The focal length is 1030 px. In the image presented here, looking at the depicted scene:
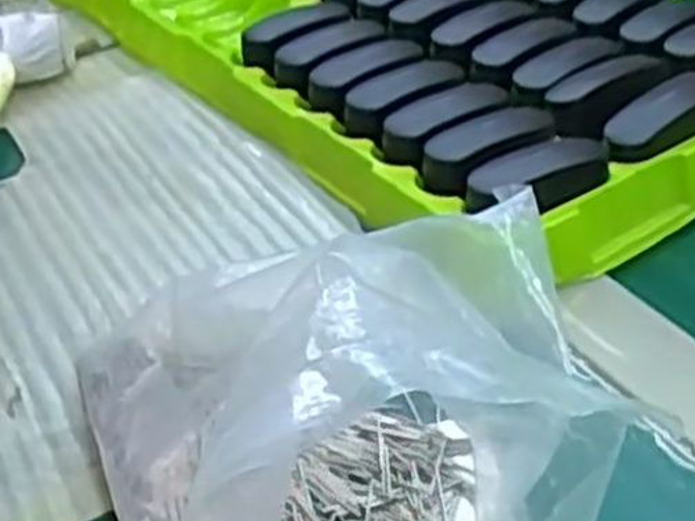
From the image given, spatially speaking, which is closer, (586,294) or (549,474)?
(549,474)

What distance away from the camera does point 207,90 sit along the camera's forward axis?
21.47 inches

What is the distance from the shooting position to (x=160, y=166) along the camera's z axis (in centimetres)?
51.3

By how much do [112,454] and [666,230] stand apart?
0.243 metres

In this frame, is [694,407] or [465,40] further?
[465,40]

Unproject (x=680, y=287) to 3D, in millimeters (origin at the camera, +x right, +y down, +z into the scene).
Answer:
(133, 11, 412)

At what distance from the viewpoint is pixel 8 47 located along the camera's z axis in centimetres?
57.8

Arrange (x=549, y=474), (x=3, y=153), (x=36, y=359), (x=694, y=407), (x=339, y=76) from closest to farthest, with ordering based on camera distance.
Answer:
1. (x=549, y=474)
2. (x=694, y=407)
3. (x=36, y=359)
4. (x=339, y=76)
5. (x=3, y=153)

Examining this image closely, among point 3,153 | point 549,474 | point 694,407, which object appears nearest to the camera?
point 549,474

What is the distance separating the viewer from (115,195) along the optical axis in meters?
0.485

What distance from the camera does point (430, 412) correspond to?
0.364 meters

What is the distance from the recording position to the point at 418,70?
1.599 feet

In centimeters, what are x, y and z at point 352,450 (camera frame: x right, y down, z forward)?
(0.2, 6.4, 34.9)

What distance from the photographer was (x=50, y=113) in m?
0.561

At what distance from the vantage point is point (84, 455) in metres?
0.369

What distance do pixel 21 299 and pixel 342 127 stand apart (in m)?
0.162

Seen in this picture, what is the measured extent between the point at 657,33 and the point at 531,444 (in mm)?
274

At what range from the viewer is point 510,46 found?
1.647ft

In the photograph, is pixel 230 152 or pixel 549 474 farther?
pixel 230 152

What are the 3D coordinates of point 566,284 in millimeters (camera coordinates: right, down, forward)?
(87, 10, 409)

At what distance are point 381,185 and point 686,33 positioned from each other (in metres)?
0.180

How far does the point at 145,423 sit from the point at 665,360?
18.5 centimetres

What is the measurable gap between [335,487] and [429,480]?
1.24 inches
